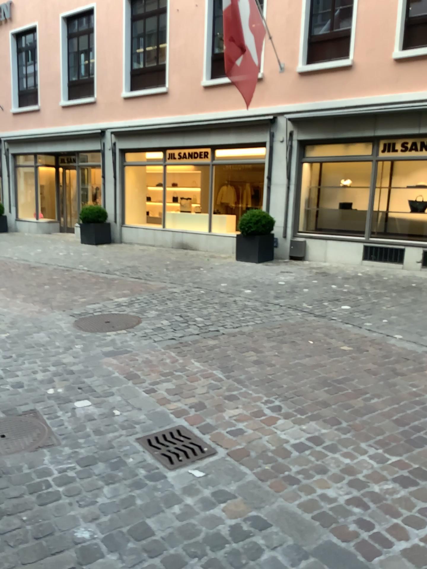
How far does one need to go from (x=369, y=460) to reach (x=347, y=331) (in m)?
2.53

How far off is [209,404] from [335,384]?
3.23 ft

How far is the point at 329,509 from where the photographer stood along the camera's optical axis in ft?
6.77

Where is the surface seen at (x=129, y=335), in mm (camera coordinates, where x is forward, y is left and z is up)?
(4668, 827, -568)

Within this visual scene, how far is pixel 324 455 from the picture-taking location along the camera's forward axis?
250cm

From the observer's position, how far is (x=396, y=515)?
6.65ft

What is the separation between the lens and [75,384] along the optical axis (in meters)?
3.43

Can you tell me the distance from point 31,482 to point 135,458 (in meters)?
0.51

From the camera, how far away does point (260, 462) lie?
95.8 inches

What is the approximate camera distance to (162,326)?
4.99m

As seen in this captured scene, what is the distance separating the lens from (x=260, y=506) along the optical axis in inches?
81.8

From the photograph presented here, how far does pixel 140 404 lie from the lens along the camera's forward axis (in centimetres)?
313

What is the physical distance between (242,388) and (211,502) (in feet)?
4.36

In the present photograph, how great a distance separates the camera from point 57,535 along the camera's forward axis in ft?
6.13

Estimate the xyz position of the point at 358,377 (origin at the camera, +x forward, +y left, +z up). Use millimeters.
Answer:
(3600, -1110, -760)

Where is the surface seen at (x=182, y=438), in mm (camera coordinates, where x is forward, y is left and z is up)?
(2689, 172, -910)
